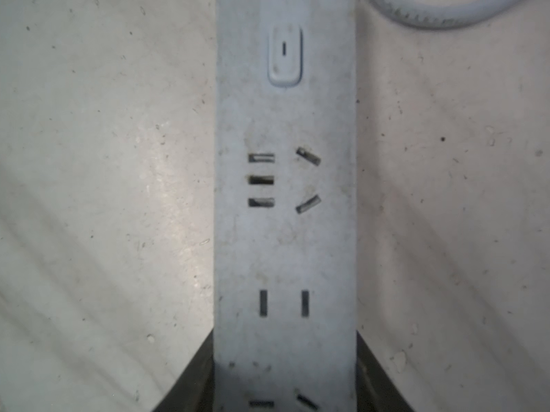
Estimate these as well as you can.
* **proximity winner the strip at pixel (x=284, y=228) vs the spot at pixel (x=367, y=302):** The strip at pixel (x=284, y=228).
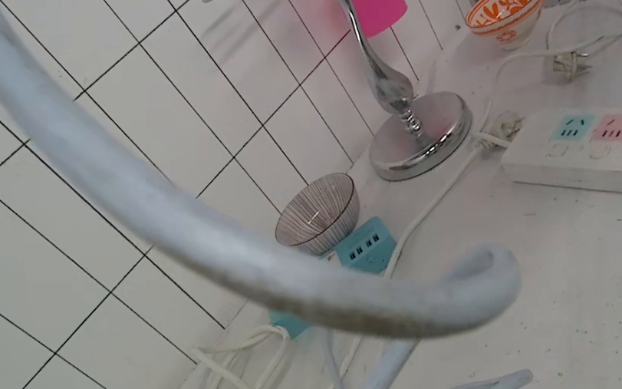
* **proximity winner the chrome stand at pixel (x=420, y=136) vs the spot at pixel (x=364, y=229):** The spot at pixel (x=364, y=229).
